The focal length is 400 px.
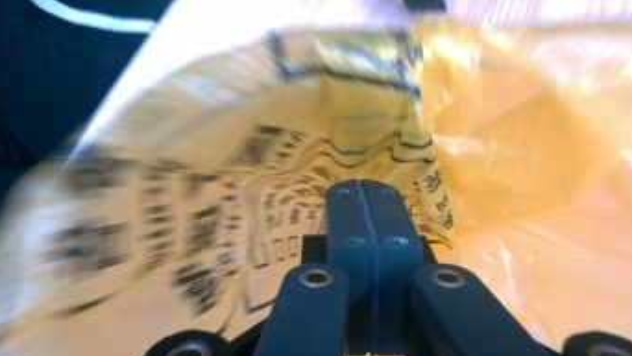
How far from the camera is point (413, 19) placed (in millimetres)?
257

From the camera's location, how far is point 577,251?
23.3 cm

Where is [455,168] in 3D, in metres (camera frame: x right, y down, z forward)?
(0.084, -0.006, 0.240)

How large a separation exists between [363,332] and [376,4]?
0.228m

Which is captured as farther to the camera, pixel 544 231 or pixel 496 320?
pixel 544 231

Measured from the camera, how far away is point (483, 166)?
0.786 ft

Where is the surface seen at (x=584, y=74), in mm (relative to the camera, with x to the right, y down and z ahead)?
(173, -67, 254)

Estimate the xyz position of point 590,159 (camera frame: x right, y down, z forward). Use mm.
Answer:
(169, -11, 242)

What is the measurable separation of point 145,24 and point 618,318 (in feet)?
1.213

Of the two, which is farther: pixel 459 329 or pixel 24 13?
pixel 24 13

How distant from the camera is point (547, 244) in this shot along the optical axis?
0.772 ft

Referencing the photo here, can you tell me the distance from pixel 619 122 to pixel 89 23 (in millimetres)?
374

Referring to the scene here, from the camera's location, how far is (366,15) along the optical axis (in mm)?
255

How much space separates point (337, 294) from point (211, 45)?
0.214m

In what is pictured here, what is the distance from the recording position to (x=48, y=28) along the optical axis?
306 millimetres

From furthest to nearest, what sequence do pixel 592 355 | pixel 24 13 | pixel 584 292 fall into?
pixel 24 13
pixel 584 292
pixel 592 355

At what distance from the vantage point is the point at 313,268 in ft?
0.245

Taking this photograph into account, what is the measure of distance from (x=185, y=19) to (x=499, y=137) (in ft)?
0.669

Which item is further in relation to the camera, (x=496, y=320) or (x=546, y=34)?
(x=546, y=34)

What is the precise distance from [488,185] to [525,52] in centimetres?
9.1

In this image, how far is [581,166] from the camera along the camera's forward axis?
9.52 inches

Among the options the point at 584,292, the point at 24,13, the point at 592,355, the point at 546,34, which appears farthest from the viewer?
the point at 24,13

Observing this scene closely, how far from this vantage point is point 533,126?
0.245m
